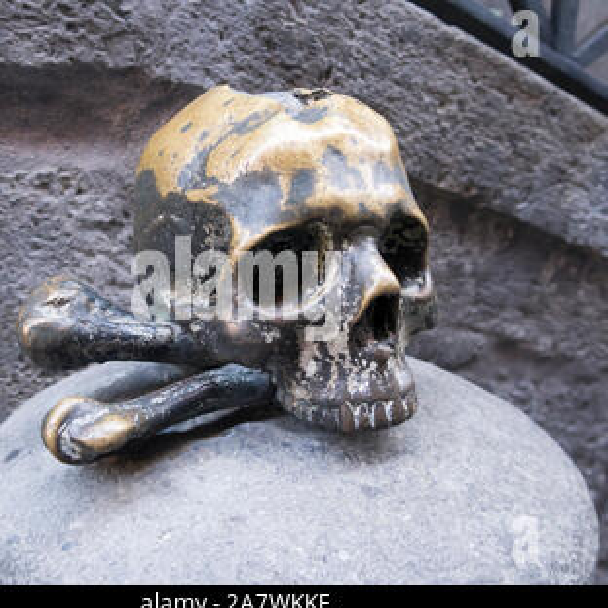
Estimate the distance from the camera to the skull sculpture located at (238, 215).
[A] 137 mm
[B] 211 mm
[C] 325 mm
[D] 500 mm
-> D
Estimate the distance from the camera to the point at (322, 289).
[A] 502 mm
[B] 284 mm
[C] 888 mm
-> A
Estimate the distance from the camera to the point at (462, 509).
[A] 973 mm
[B] 497 mm
-> B
Estimate the distance from the camera to the point at (408, 470).
[A] 165 mm
[B] 516 mm
[C] 292 mm
[D] 93 mm
-> B
